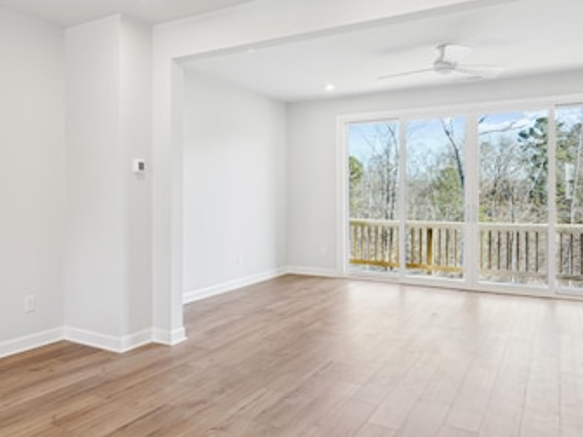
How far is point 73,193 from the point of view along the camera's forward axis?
12.9 feet

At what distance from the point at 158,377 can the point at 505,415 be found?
2070 millimetres

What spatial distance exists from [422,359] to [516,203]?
354 centimetres

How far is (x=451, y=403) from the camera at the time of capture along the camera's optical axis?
316cm

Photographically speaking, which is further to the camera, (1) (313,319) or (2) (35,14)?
(1) (313,319)

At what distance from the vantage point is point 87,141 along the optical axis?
12.6 ft

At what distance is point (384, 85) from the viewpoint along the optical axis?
6.76 m

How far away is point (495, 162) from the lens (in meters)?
6.81

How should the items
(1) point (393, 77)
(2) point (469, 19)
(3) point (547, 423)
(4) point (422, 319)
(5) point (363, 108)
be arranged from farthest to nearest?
1. (5) point (363, 108)
2. (1) point (393, 77)
3. (4) point (422, 319)
4. (2) point (469, 19)
5. (3) point (547, 423)

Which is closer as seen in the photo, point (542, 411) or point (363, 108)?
point (542, 411)

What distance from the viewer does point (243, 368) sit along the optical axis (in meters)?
3.53

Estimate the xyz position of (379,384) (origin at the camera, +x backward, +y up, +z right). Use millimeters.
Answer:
(-3386, -1065, 530)

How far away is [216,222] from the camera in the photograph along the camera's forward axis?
6.14 metres

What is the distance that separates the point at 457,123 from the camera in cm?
695

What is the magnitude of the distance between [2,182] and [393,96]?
533 centimetres

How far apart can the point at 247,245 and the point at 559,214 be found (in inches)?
150

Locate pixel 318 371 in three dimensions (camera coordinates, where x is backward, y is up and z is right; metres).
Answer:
(-3.54, -1.05, 0.15)

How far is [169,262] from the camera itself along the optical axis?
4.06 m

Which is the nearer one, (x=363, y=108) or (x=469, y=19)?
(x=469, y=19)

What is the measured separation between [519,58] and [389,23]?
9.28 ft

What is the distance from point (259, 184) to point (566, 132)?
12.4 feet

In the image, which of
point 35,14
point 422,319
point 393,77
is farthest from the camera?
point 393,77

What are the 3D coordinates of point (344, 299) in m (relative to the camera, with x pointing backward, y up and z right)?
(-6.02, -0.94, 0.56)
